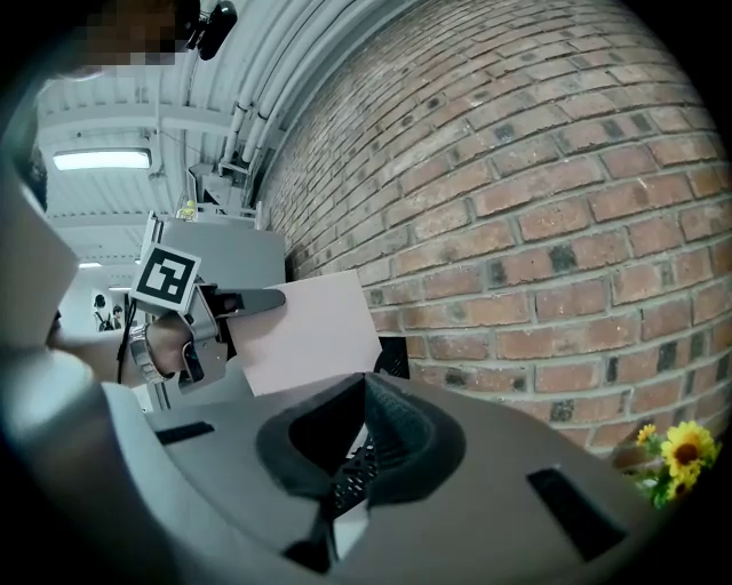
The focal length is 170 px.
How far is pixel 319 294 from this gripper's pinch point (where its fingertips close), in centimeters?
19.4

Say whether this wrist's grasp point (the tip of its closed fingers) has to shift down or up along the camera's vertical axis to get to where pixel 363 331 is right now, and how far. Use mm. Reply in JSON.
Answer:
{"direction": "down", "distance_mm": 24}

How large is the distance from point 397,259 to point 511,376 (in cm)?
30.5

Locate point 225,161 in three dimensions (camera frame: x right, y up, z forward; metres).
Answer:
(-1.261, 1.173, 1.094)

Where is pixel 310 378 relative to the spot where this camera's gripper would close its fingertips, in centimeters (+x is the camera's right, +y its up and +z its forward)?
(-7.6, -8.2, 13.4)

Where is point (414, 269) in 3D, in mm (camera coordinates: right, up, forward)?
(100, 43, 338)

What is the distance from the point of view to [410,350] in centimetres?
34.8

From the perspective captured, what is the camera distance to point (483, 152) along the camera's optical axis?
220mm

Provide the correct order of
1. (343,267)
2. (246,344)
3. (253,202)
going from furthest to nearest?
1. (253,202)
2. (343,267)
3. (246,344)

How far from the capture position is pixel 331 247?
0.550 metres

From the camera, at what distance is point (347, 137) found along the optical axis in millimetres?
487

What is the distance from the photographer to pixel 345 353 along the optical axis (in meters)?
0.283

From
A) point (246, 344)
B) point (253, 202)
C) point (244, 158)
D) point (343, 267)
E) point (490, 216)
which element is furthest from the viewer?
point (253, 202)

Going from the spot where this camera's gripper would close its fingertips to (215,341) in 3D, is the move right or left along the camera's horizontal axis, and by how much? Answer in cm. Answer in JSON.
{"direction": "left", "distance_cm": 16.7}

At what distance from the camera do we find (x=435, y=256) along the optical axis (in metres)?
0.306

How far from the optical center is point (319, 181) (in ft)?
2.005

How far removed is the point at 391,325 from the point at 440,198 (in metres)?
0.282

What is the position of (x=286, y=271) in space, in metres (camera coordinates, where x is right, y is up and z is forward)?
(-0.411, 0.100, 0.862)

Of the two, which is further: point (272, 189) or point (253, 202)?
point (253, 202)

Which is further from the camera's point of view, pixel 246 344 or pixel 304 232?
pixel 304 232

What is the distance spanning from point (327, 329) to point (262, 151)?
170.7 cm

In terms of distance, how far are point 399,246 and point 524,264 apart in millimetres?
234

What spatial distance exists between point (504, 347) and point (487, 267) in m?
0.130

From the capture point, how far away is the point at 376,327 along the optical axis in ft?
1.363

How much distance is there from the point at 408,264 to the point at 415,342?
16.1cm

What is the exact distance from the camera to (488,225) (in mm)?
234

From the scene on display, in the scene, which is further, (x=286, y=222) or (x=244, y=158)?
(x=244, y=158)
